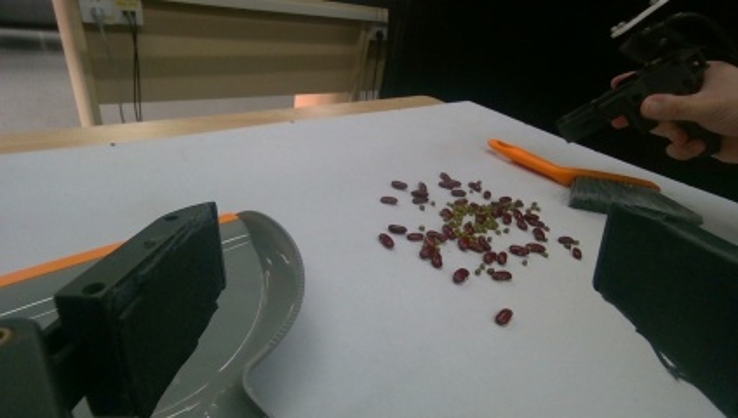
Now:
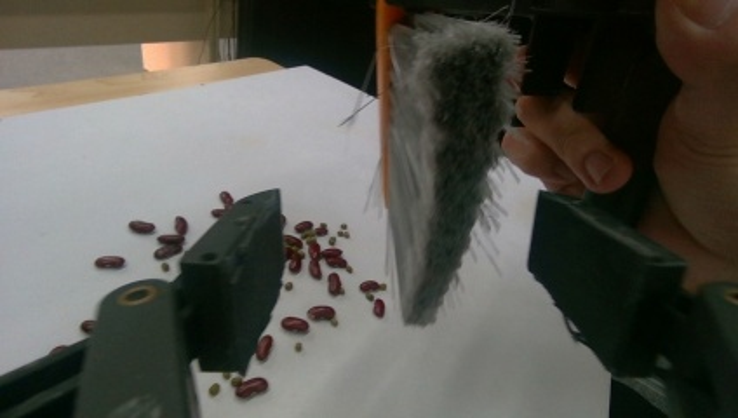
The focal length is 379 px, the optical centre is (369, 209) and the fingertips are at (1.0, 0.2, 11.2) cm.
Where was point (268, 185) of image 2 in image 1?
[472, 173]
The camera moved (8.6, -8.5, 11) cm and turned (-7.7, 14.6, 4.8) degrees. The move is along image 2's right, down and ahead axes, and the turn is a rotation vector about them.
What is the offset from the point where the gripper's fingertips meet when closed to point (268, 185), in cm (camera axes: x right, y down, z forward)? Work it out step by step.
In image 1: (472, 173)
Lens distortion: small
Without the rotation = (472, 173) rotated by (7.7, -14.6, -4.8) degrees = (369, 118)
Parallax in x = 369 - 268 = 101 px
Pixels from centre = 369 - 369 = 0 px
Depth = (focal length * move right - pixels from centre * move ahead) / parallax = (379 * 8.6 - 0 * 11) / 101 = (3259.4 - 0) / 101 = 3259.4 / 101 = 32.3 cm
Right of the camera = (x - centre x) * depth / focal length = (268 - 369) * 32.3 / 379 = -8.6 cm
Down from the camera = (y - centre y) * depth / focal length = (185 - 209) * 32.3 / 379 = -2.0 cm
From the fingertips = (right, down, depth) - fingertips = (-8.6, -2.0, 32.3) - (1.0, 0.2, 11.2) = (-9.6, -2.2, 21.1) cm
If I closed now, would that point be between the fingertips? no
